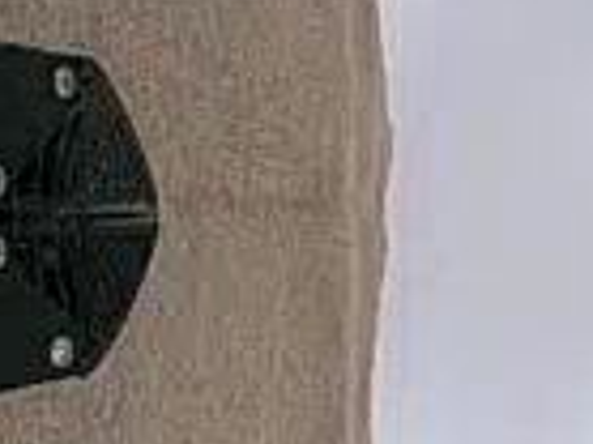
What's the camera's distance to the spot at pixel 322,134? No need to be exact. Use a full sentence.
In this image, the depth of the spot at pixel 322,134 is roughly 27 cm.
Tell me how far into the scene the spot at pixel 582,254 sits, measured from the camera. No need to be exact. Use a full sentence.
Looking through the camera, the spot at pixel 582,254 is about 39 cm away.
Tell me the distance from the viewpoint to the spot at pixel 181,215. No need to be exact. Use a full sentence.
The distance from the camera to the spot at pixel 181,215 is 25 cm.
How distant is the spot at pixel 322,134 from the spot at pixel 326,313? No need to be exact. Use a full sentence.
The spot at pixel 326,313 and the spot at pixel 322,134 sit about 5 cm from each other.
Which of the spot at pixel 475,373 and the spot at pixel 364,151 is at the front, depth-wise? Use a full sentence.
Looking at the spot at pixel 475,373 and the spot at pixel 364,151, the camera sits closer to the spot at pixel 364,151.
